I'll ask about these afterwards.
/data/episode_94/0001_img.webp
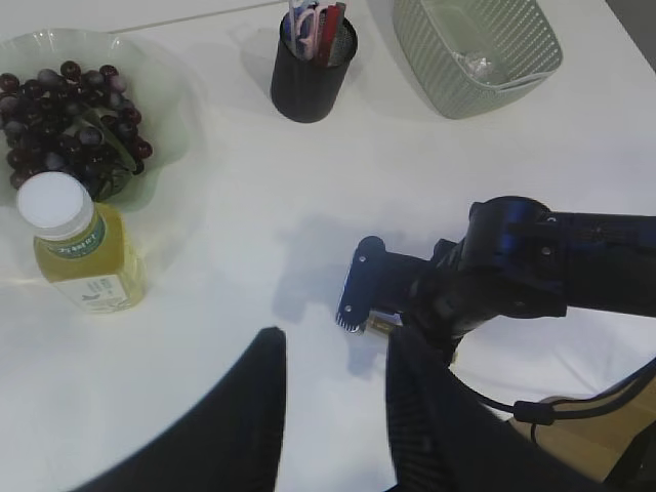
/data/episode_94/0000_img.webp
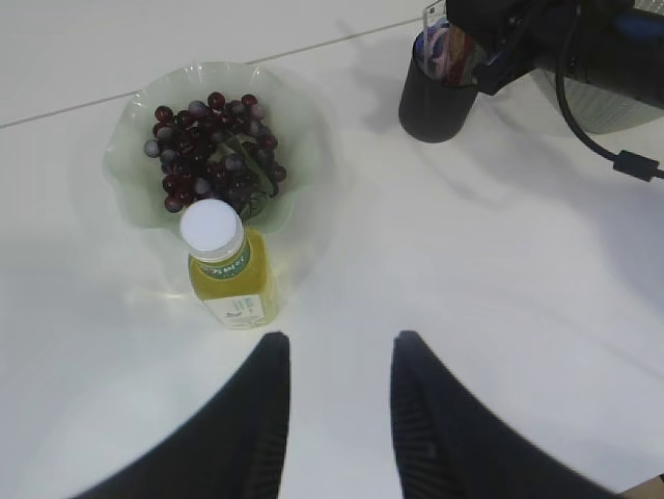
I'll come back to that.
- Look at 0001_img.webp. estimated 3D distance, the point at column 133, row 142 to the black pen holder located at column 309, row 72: 195 millimeters
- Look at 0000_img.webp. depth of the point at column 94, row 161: 585 millimeters
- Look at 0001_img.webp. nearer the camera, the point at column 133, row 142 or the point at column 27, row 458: The point at column 27, row 458
